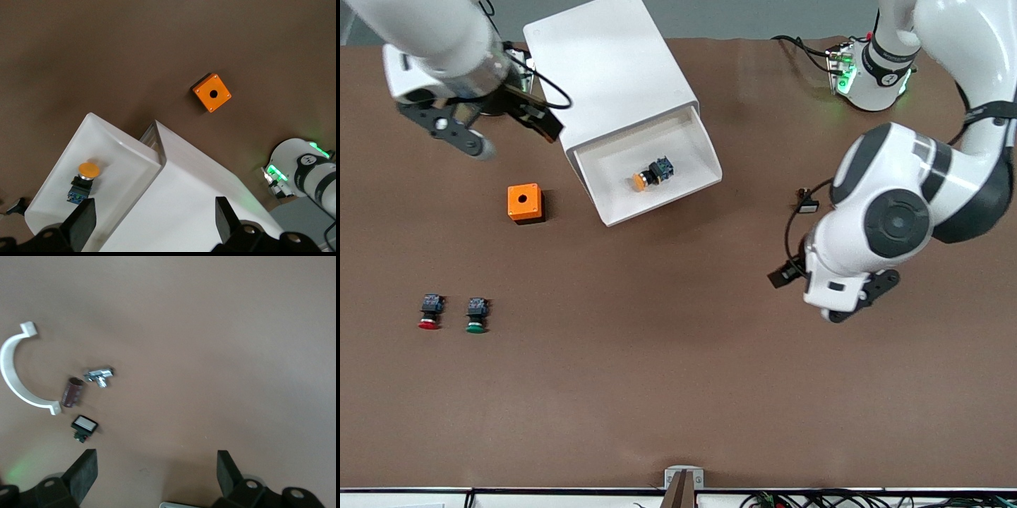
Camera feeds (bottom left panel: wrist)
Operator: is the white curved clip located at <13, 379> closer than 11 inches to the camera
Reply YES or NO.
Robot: NO
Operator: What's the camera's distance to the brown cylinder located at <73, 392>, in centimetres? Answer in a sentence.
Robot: The camera is separated from the brown cylinder located at <73, 392> by 42.4 centimetres.
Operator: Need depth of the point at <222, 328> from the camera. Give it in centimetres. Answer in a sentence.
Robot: The point at <222, 328> has a depth from the camera of 37.4 centimetres.
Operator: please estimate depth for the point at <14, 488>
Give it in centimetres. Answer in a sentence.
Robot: Seen from the camera, the point at <14, 488> lies at a depth of 10.9 centimetres.
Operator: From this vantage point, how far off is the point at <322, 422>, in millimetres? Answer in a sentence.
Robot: From the viewpoint of this photo, the point at <322, 422> is 422 millimetres away.
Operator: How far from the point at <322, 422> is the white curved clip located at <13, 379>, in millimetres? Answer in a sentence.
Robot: In the real scene, the white curved clip located at <13, 379> and the point at <322, 422> are separated by 668 millimetres, point to point.
